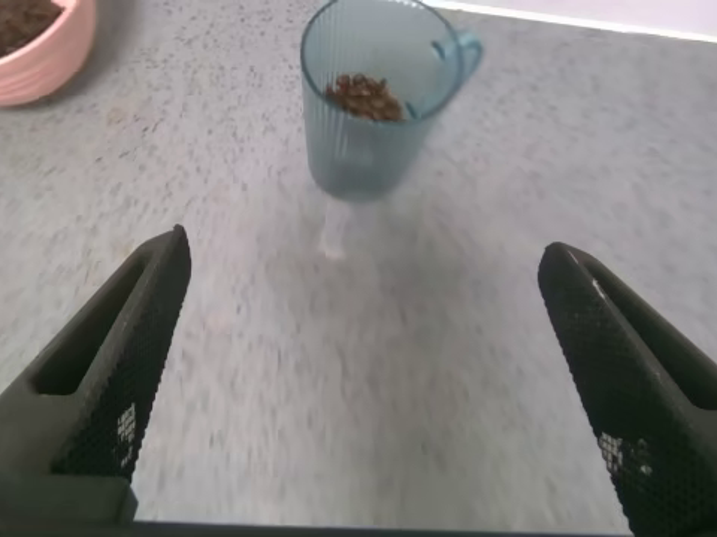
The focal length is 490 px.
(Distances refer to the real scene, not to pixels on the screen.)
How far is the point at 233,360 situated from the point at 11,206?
0.184 meters

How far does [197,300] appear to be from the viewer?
0.996 ft

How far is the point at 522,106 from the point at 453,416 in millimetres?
238

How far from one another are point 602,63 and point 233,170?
30.6cm

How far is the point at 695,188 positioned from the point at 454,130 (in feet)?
0.600

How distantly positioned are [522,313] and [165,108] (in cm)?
28.9

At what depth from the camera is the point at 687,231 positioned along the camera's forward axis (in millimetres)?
363

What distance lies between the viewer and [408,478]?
286mm

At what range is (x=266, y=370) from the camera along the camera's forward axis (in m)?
0.295

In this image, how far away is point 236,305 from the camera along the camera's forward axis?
12.03 inches

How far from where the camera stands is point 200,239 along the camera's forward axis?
1.037 ft

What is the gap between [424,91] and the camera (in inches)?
11.51

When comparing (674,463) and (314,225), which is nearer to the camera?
(674,463)

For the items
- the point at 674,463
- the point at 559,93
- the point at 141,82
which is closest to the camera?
the point at 674,463

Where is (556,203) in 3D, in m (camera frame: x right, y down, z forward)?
(0.140, -0.046, 0.357)

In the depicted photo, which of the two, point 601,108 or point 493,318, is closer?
point 493,318

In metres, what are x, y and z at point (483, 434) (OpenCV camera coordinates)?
(0.075, 0.101, 0.300)

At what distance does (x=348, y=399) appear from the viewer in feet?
0.971

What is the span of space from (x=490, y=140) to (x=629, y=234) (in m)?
0.118

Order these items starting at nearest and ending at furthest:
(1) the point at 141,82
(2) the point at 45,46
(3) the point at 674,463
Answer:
(3) the point at 674,463 → (2) the point at 45,46 → (1) the point at 141,82

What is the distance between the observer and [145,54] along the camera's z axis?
35.5cm

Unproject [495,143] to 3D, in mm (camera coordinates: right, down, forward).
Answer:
(100, -92, 367)
